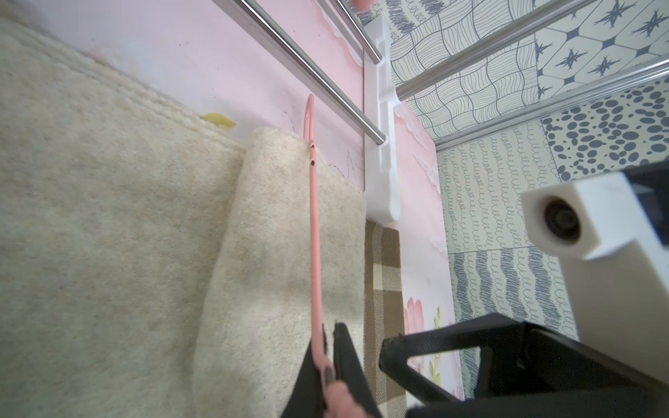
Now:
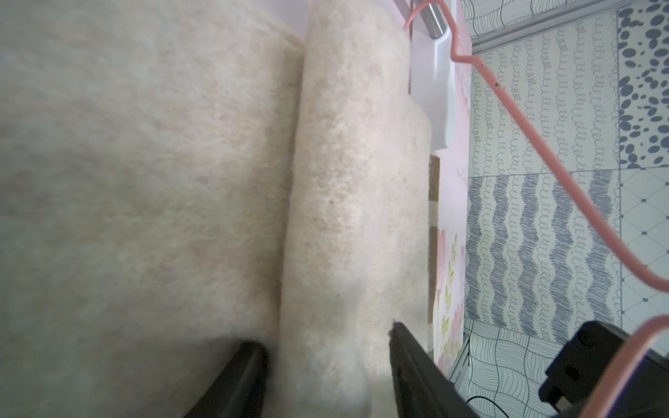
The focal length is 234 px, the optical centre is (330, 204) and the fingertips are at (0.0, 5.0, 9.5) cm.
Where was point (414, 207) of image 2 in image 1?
[342, 257]
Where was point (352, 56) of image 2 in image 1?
[262, 163]
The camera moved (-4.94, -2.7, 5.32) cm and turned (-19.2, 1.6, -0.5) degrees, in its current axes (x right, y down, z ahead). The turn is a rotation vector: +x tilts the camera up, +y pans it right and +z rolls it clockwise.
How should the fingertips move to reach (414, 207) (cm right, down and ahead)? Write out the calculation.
Match in image 1: (342, 257)
Lens distortion: small
Without the rotation = (342, 257) rotated by (19.2, -1.6, 0.5) degrees = (335, 178)
Parallax in x = 335 - 414 = -79 px
Pixels from centre = 335 - 330 = 5 px
Depth = (focal length × move right - pixels from centre × move ahead) / parallax = (234 × (-4.94) - 5 × 5.32) / (-79) = (-1155.96 - 26.6) / (-79) = -1182.56 / (-79) = 15.0 cm
Right of the camera = (x - centre x) × depth / focal length = (414 - 330) × 15.0 / 234 = 5.4 cm
Down from the camera = (y - centre y) × depth / focal length = (207 - 204) × 15.0 / 234 = 0.2 cm
From the fingertips = (right, down, depth) - fingertips = (5.4, 0.2, 15.0) - (0.0, 5.0, 9.5) = (5.4, -4.8, 5.5) cm
Would the fingertips close on that exact spot? no
